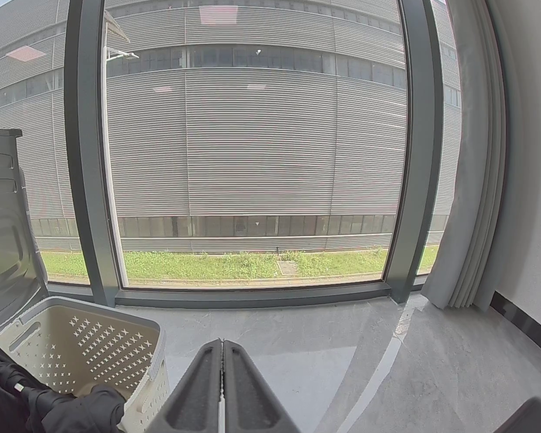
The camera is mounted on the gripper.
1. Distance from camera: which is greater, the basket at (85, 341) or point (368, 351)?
point (368, 351)
